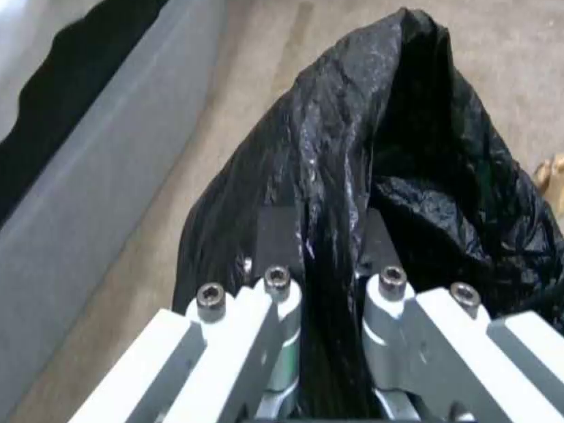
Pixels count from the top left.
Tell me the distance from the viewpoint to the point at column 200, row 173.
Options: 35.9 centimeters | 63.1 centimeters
63.1 centimeters
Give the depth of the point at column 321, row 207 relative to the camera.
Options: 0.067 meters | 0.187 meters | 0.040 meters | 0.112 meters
0.112 meters
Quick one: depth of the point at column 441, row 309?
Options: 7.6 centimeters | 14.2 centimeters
7.6 centimeters
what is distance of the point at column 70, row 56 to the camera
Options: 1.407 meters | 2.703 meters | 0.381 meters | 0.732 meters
0.381 meters
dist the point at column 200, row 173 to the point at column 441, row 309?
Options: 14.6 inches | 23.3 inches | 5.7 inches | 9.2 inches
23.3 inches
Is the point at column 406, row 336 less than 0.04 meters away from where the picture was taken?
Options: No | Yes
No
